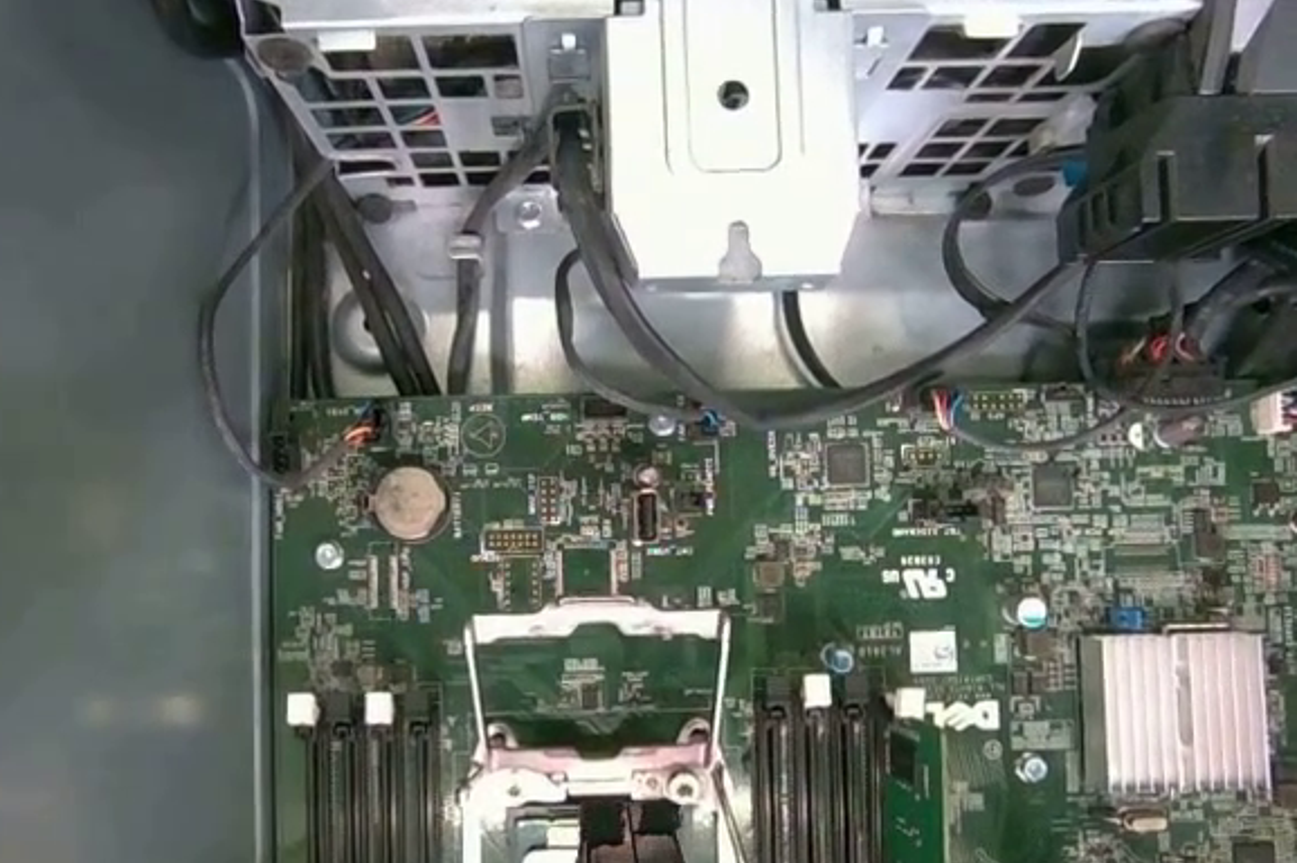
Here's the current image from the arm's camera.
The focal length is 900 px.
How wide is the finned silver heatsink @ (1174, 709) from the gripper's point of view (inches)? 1.7 in
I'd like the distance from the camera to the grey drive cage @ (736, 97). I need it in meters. 0.177 m
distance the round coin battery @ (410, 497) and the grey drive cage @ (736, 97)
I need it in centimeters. 13.1 cm
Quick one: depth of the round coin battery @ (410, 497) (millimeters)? 245 mm
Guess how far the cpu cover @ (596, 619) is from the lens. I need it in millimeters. 249 mm
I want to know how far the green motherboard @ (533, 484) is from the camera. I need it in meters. 0.251 m
